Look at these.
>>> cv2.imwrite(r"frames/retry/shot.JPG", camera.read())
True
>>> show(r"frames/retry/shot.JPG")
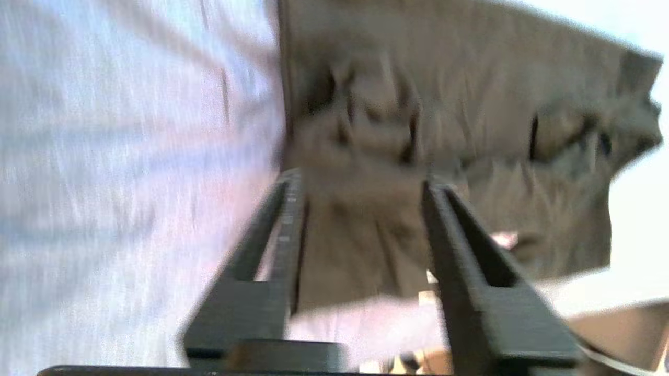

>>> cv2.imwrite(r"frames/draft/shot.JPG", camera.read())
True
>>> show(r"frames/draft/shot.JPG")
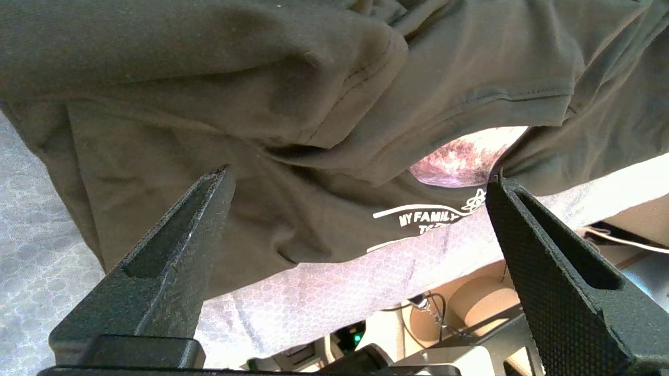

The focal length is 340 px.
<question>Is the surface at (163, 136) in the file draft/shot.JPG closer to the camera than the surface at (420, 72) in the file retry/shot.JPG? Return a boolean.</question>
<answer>true</answer>
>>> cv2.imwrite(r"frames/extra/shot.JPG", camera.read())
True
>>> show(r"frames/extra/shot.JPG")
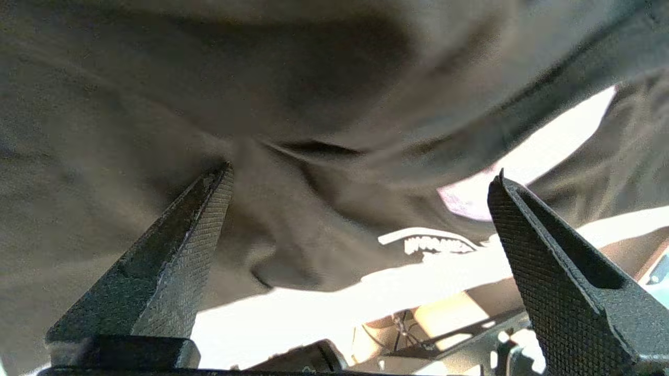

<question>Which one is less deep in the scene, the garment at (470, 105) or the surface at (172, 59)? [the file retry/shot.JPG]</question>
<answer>the surface at (172, 59)</answer>
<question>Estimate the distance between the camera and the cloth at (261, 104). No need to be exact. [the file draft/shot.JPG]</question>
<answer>4in</answer>
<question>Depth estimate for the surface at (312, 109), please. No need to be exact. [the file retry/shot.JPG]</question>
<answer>9in</answer>
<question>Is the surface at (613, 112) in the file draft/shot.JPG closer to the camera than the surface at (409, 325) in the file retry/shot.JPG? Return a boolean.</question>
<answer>true</answer>
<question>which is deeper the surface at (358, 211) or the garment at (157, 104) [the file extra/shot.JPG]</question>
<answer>the surface at (358, 211)</answer>
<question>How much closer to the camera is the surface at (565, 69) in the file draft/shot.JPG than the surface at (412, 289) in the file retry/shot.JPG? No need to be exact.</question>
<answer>4in</answer>
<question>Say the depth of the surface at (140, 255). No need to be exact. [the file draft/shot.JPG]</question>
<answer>3in</answer>
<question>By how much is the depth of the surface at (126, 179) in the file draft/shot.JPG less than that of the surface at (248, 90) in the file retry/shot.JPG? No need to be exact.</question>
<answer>4in</answer>
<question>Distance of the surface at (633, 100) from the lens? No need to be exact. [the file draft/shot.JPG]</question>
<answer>11in</answer>
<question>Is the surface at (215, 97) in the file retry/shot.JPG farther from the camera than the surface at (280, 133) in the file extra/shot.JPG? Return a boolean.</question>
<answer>true</answer>
